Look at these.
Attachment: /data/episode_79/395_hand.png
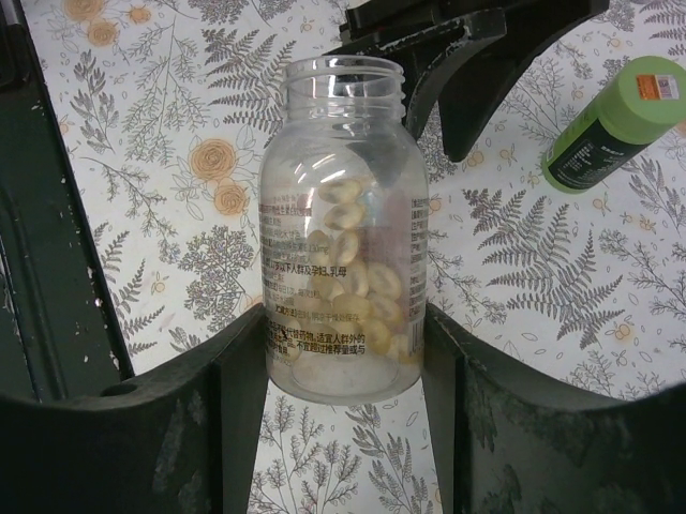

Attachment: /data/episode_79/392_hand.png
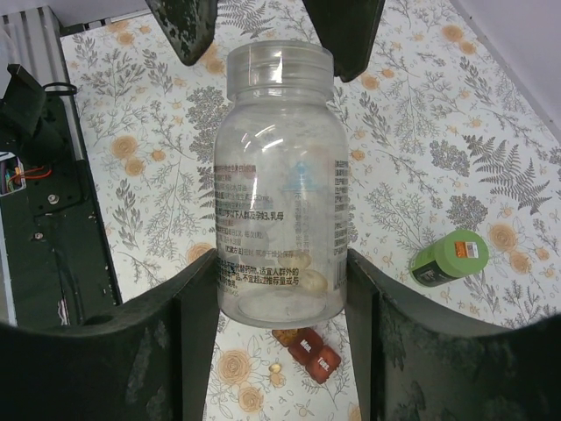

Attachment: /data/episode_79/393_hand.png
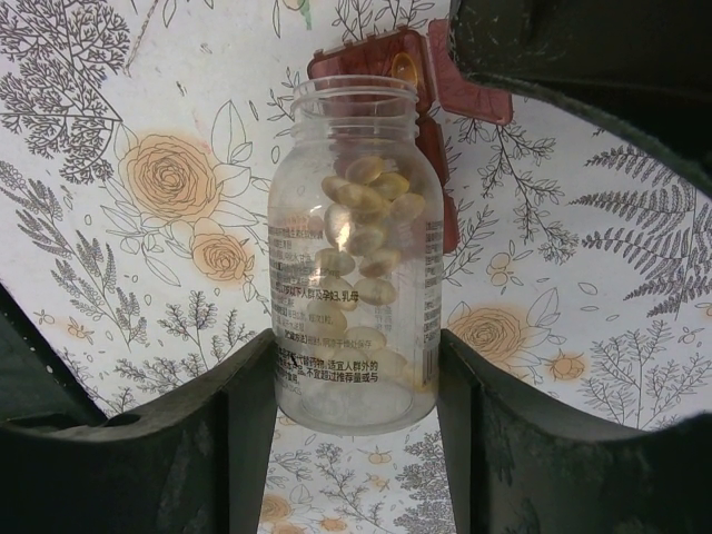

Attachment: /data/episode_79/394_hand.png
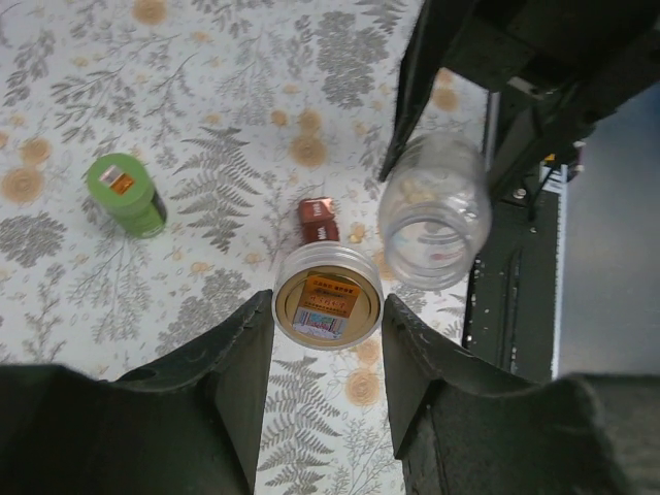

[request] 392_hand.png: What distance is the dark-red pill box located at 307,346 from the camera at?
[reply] 41.0 cm.
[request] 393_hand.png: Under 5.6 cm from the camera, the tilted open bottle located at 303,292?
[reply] No.
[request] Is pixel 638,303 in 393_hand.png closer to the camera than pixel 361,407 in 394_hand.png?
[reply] Yes.
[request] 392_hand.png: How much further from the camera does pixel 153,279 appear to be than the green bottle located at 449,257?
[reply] 8.8 cm.
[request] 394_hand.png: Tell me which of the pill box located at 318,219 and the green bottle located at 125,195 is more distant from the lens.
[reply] The pill box.
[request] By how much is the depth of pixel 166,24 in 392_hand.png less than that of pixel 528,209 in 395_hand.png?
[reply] 26.4 cm.
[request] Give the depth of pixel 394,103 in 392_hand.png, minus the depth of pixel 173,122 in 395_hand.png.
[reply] 19.6 cm.
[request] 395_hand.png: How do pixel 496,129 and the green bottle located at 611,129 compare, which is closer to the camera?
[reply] The green bottle located at 611,129.
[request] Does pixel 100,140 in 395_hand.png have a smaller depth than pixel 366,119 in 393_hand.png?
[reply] No.
